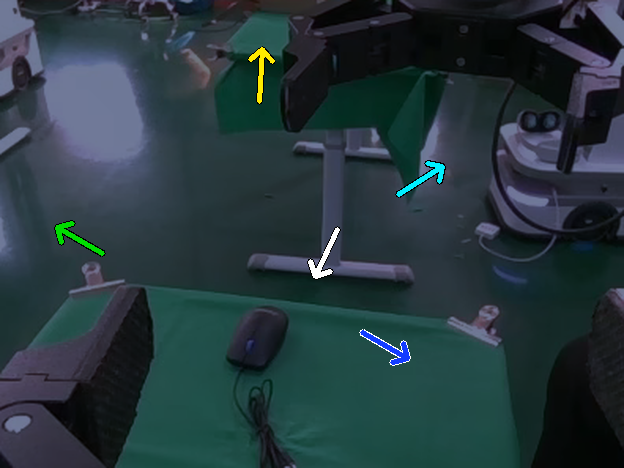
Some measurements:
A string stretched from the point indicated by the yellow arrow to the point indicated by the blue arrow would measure 1.09 m.
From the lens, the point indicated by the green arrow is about 2.35 m away.
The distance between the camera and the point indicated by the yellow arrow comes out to 1.71 m.
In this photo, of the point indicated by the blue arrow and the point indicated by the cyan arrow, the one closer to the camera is the point indicated by the blue arrow.
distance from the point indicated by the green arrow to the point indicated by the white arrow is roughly 0.92 m
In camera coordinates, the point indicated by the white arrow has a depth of 2.11 m.
